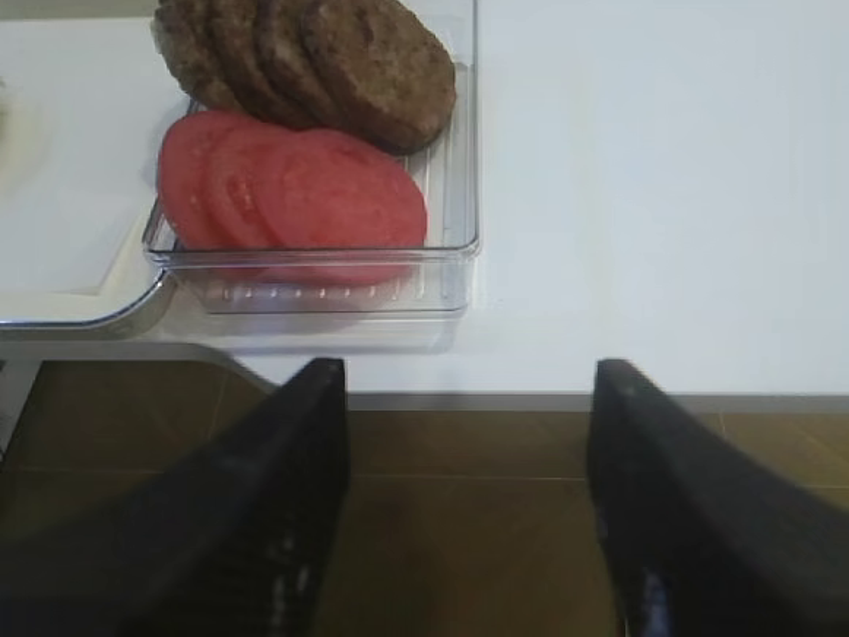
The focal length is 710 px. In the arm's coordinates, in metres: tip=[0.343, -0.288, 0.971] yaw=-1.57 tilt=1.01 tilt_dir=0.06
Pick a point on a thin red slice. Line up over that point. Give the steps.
Thin red slice: at (193, 136)
Where the gripper would land: (502, 599)
Gap right in the image: about -0.124 m
Gap up in the image: about 0.169 m
Image right, in the arm's axes = (cos(yaw), sin(yaw)) = (cos(-1.57), sin(-1.57)) = (0.001, -1.000)
Image up, in the arm's axes = (-sin(yaw), cos(yaw)) = (1.000, 0.001)
Move = gap right * image right + gap up * image up = -0.124 * (0.001, -1.000) + 0.169 * (1.000, 0.001) = (0.169, 0.124) m
Target = tip + move = (0.343, -0.288) + (0.169, 0.124) = (0.512, -0.164) m
Length of the move = sqrt(0.169^2 + 0.124^2) = 0.210 m
Already lined up (within 0.02 m)? 0.210 >= 0.02, so no
